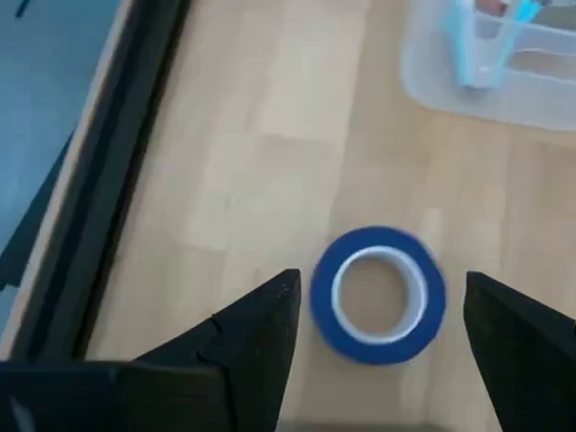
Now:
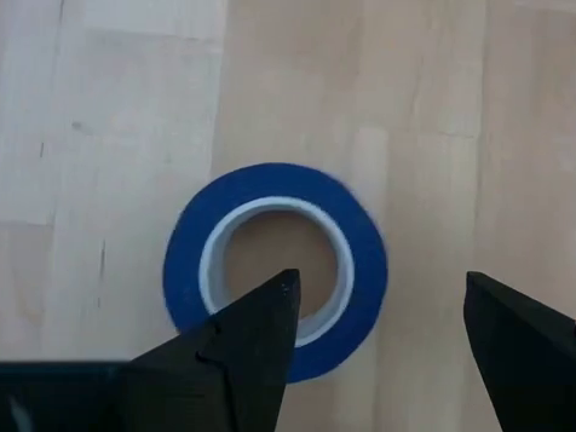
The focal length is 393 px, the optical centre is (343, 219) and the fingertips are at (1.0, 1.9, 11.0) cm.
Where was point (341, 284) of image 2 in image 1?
[415, 305]
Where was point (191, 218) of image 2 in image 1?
[329, 258]
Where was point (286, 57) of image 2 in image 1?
[382, 160]
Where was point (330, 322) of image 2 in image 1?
[410, 328]
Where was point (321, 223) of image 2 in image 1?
[405, 264]
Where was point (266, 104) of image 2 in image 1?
[368, 189]
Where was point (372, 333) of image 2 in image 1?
[434, 340]
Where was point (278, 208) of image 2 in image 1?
[380, 255]
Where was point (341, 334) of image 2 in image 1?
[416, 336]
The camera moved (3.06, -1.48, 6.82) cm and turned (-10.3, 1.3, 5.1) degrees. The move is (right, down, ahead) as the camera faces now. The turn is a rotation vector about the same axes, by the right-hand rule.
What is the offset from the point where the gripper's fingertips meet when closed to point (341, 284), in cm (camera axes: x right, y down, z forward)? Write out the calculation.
Same point in image 1: (415, 305)
Lens distortion: small
Corrected for the turn = (415, 305) rotated by (10.3, -1.3, -5.1) degrees = (408, 227)
Parallax in x = 408 - 341 = 67 px
Pixels from centre = 408 - 343 = 65 px
Depth = (focal length * move right - pixels from centre * move ahead) / parallax = (393 * 3.06 - 65 * 6.82) / 67 = (1202.58 - 443.3) / 67 = 759.28 / 67 = 11.3 cm
Right of the camera = (x - centre x) * depth / focal length = (341 - 343) * 11.3 / 393 = -0.1 cm
Down from the camera = (y - centre y) * depth / focal length = (284 - 219) * 11.3 / 393 = 1.9 cm
From the fingertips = (right, down, depth) - fingertips = (-0.1, 1.9, 11.3) - (1.0, 1.9, 11.0) = (-1.1, 0.0, 0.3) cm
If I closed now, would that point be between the fingertips? yes
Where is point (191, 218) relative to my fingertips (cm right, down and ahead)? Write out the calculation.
Same point in image 1: (329, 258)
Lens distortion: small
Corrected for the turn = (329, 258) rotated by (10.3, -1.3, -5.1) degrees = (320, 189)
Parallax in x = 320 - 191 = 129 px
Pixels from centre = 320 - 343 = -23 px
Depth = (focal length * move right - pixels from centre * move ahead) / parallax = (393 * 3.06 - (-23) * 6.82) / 129 = (1202.58 - (-156.86)) / 129 = 1359.44 / 129 = 10.5 cm
Right of the camera = (x - centre x) * depth / focal length = (191 - 343) * 10.5 / 393 = -4.1 cm
Down from the camera = (y - centre y) * depth / focal length = (218 - 219) * 10.5 / 393 = 0.0 cm
From the fingertips = (right, down, depth) - fingertips = (-4.1, 0.0, 10.5) - (1.0, 1.9, 11.0) = (-5.1, -1.9, -0.5) cm
If I closed now, would that point be between the fingertips? no
